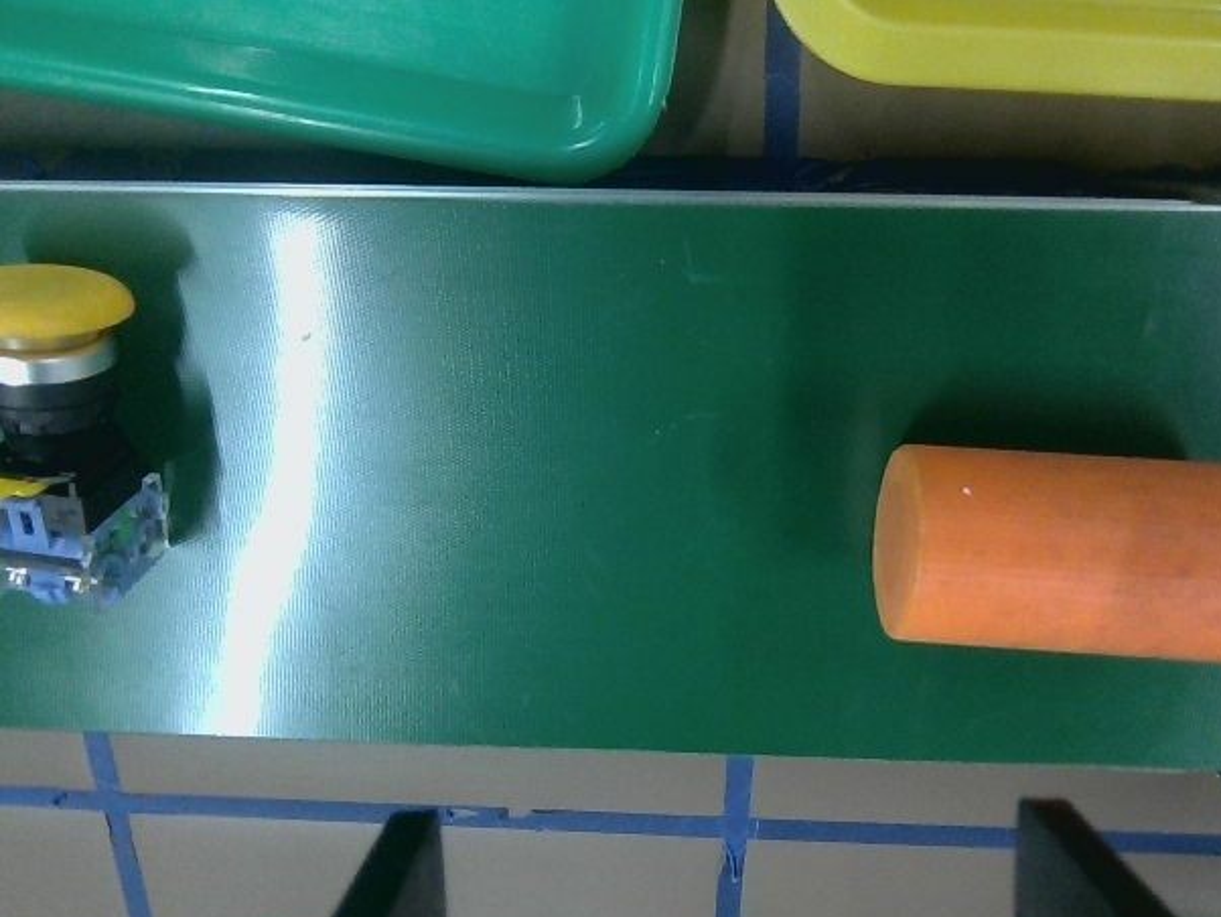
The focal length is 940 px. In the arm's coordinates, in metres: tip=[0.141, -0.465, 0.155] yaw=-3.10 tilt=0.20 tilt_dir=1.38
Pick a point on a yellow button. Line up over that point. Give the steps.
Yellow button: at (47, 301)
Where the gripper would land: (714, 601)
Error right in the picture ≈ -0.146 m
Error up in the picture ≈ 0.083 m
Picture right, in the arm's axes = (cos(yaw), sin(yaw)) = (cos(-3.10), sin(-3.10)) = (-0.999, -0.042)
Picture up, in the arm's axes = (-sin(yaw), cos(yaw)) = (0.042, -0.999)
Move = error right × picture right + error up × picture up = -0.146 × (-0.999, -0.042) + 0.083 × (0.042, -0.999) = (0.149, -0.077) m
Target = tip + move = (0.141, -0.465) + (0.149, -0.077) = (0.290, -0.542) m
Length of the move = √(0.149² + (-0.077)²) = 0.168 m
Lined up before moving (within 0.02 m)? 0.168 ≥ 0.02, so no
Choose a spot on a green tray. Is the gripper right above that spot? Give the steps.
Green tray: at (520, 88)
Where the gripper would land: (714, 601)
Error right in the picture ≈ -0.053 m
Error up in the picture ≈ 0.130 m
Picture right, in the arm's axes = (cos(yaw), sin(yaw)) = (cos(-3.10), sin(-3.10)) = (-0.999, -0.042)
Picture up, in the arm's axes = (-sin(yaw), cos(yaw)) = (0.042, -0.999)
Move = error right × picture right + error up × picture up = -0.053 × (-0.999, -0.042) + 0.130 × (0.042, -0.999) = (0.058, -0.128) m
Target = tip + move = (0.141, -0.465) + (0.058, -0.128) = (0.199, -0.593) m
Length of the move = √(0.058² + (-0.128)²) = 0.141 m
Lined up (within 0.02 m)? 0.141 ≥ 0.02, so no
